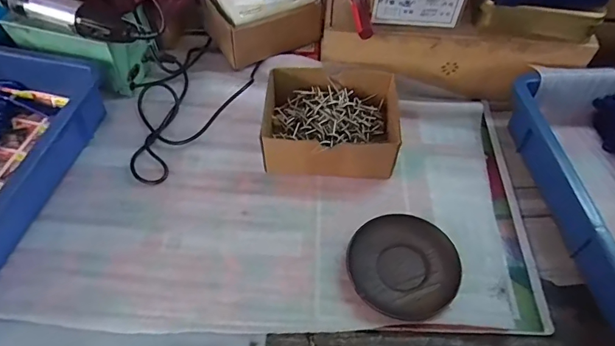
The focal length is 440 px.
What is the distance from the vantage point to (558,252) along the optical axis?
478 millimetres

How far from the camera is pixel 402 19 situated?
0.529 m

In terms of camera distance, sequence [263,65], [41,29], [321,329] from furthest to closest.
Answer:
[263,65], [41,29], [321,329]

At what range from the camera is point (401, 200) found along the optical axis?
1.697 ft

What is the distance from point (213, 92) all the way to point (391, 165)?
25.9cm

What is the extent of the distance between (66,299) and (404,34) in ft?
1.552

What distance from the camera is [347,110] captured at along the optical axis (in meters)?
0.542

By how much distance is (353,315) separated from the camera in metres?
0.437

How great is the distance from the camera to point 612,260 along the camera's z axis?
15.43 inches

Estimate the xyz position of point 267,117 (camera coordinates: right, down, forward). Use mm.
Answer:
(-49, -68, 526)

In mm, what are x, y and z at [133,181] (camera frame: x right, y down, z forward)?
(-210, 10, 525)

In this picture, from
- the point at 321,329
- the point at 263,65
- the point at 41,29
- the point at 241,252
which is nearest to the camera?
the point at 321,329

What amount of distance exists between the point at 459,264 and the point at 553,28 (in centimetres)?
32.3

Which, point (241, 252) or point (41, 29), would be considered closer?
point (241, 252)

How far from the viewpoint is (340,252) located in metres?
0.473

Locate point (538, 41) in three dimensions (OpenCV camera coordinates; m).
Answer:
(0.279, -0.159, 0.525)

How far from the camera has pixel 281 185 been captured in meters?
0.530

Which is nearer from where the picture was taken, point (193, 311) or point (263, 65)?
point (193, 311)

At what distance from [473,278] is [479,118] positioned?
0.220m

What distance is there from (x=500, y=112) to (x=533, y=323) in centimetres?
28.1

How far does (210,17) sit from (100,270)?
1.212 ft

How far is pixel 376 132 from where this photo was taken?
1.799ft

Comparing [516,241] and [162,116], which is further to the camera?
[162,116]
